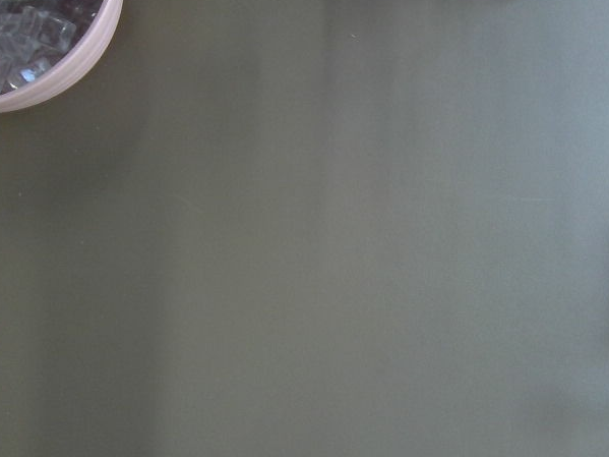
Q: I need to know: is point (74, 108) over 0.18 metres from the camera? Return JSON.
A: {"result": true}
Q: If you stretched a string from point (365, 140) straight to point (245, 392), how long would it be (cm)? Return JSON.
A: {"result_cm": 22.1}
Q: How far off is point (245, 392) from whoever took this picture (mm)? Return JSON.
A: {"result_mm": 370}
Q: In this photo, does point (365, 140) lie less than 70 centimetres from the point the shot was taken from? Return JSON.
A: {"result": true}
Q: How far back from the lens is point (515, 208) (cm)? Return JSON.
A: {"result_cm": 39.0}
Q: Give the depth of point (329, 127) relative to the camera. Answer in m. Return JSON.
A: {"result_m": 0.376}
